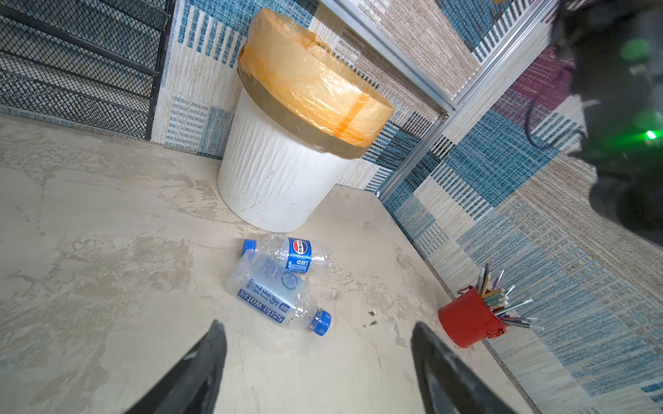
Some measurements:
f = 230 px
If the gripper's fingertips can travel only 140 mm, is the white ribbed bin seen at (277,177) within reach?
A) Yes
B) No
B)
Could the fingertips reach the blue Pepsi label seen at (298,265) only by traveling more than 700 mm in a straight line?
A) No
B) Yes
A)
